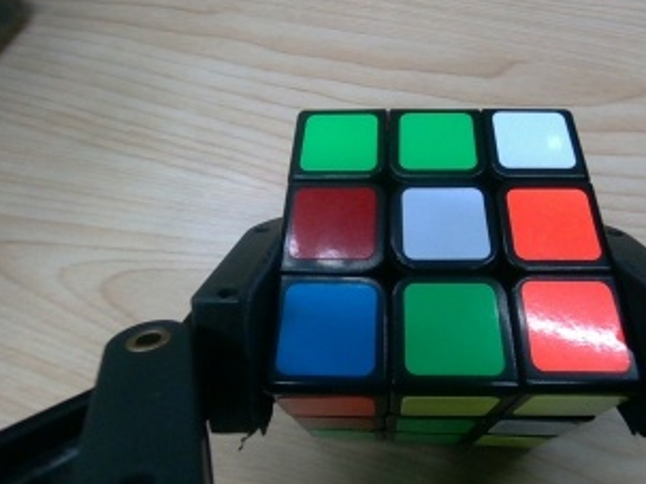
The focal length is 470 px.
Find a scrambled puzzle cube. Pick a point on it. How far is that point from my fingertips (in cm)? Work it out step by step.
Where the fingertips would meet: at (421, 256), depth ≈ 11.2 cm
Scrambled puzzle cube: at (450, 342), depth ≈ 6.3 cm
Ahead = object depth − fingertip depth = 6.3 − 11.2 = -4.9 cm
Right of the fingertips ≈ 0.0 cm
Down from the fingertips ≈ 0.9 cm
Distance = √(ahead² + right² + down²) = √((-4.9)² + 0.0² + 0.9²) = 5.0 cm
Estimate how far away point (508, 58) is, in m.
0.18
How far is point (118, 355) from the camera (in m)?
0.06
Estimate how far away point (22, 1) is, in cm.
21.4
